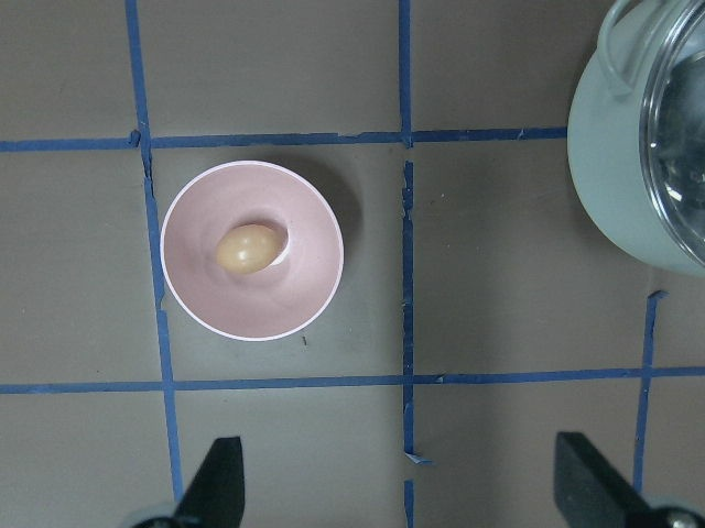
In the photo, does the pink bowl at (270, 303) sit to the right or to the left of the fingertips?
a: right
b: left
b: left
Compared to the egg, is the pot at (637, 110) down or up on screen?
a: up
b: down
a: up
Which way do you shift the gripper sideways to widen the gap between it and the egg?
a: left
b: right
b: right
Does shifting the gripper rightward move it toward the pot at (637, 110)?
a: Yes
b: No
a: Yes
